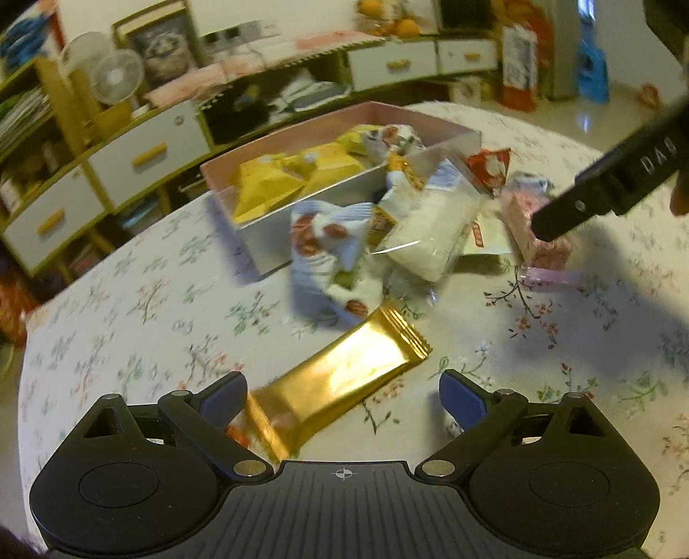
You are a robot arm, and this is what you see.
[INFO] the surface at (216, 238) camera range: 302 mm
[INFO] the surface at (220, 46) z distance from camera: 861 mm
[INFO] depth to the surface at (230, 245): 290 mm
